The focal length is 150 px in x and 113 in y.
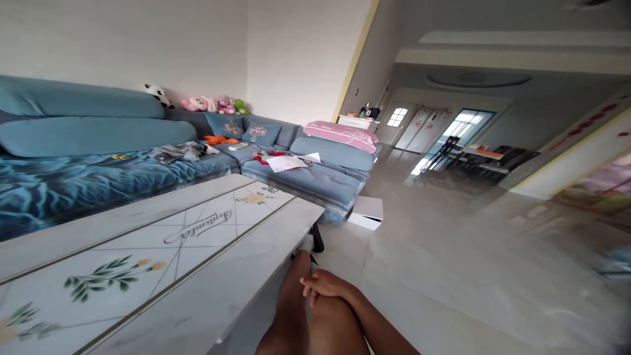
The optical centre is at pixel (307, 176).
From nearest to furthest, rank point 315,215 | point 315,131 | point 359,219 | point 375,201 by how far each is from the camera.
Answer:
point 315,215 < point 359,219 < point 375,201 < point 315,131

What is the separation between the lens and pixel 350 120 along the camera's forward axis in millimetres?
1637

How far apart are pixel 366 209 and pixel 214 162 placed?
1.282m

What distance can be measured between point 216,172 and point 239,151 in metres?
0.426

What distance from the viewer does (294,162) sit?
4.002 ft

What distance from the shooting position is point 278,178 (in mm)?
1171

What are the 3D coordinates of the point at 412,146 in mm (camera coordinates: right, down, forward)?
(3859, -1448, 5661)

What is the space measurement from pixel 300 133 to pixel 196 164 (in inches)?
41.00

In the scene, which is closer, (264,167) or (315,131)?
(264,167)

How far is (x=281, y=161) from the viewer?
122.7 centimetres

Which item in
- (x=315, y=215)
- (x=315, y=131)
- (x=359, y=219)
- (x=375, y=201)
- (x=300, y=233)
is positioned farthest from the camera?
(x=315, y=131)

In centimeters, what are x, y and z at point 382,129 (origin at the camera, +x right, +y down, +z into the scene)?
(349.1, -295.2, 722.9)

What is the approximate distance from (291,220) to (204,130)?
1608mm

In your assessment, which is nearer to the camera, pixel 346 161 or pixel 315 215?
pixel 315 215

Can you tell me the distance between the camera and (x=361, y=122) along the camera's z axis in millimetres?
1623

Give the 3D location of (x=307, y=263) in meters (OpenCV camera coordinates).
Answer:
(-0.005, 0.571, 0.760)

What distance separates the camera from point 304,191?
110.0 cm

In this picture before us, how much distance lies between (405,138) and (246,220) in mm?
6657

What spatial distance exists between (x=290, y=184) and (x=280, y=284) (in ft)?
2.360

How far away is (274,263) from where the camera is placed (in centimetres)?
43.3

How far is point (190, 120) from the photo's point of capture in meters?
1.446

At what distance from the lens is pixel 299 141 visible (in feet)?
5.311
